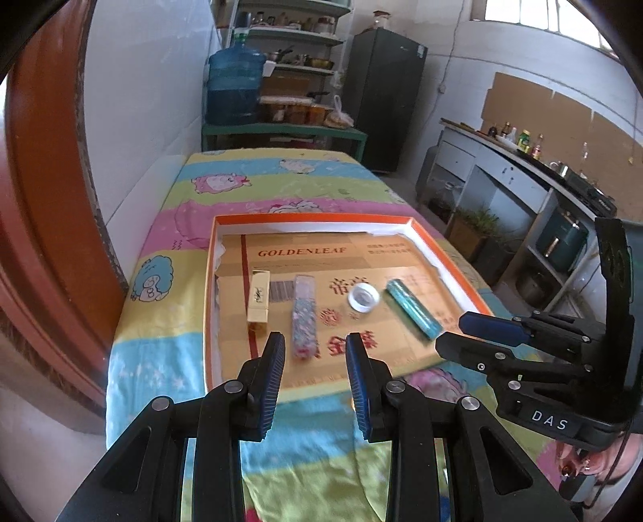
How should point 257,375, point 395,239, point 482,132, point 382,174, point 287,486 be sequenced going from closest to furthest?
point 257,375 < point 287,486 < point 395,239 < point 482,132 < point 382,174

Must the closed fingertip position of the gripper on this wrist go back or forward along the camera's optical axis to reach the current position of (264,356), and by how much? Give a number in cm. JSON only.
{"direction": "back", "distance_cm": 3.7}

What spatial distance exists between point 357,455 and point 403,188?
90.47 inches

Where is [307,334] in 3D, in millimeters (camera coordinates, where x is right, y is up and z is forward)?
(-7, -48, 198)

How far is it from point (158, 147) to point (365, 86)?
1975mm

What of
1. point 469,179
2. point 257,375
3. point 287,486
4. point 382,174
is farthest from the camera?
point 382,174

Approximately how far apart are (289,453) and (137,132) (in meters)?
0.400

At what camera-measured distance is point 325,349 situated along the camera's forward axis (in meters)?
0.212

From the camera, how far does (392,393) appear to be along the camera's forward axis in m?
0.072

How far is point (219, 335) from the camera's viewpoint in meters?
0.201

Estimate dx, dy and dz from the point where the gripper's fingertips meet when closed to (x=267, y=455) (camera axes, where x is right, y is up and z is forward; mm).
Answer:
(-35, -92, 8)

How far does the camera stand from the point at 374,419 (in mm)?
65

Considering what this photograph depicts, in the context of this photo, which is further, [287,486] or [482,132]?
[482,132]

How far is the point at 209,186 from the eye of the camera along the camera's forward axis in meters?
0.427

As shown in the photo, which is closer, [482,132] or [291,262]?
[291,262]

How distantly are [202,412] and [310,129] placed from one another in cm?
121.2

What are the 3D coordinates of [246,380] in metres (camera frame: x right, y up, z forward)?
(-0.025, -0.037, 0.080)

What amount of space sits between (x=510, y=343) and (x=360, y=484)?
14.9 centimetres

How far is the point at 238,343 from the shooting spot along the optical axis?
200 millimetres

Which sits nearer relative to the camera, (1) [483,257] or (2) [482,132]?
(1) [483,257]

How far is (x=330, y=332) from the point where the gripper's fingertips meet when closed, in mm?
97

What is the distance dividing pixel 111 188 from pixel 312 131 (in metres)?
1.057

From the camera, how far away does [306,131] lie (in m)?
1.029

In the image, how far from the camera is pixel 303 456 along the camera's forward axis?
0.466 feet

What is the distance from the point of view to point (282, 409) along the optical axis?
0.548 ft

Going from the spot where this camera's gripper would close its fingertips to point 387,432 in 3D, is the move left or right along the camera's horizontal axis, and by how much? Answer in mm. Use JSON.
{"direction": "right", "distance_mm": 22}

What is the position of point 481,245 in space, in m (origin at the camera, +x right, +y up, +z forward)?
(0.936, 0.169, 1.182)
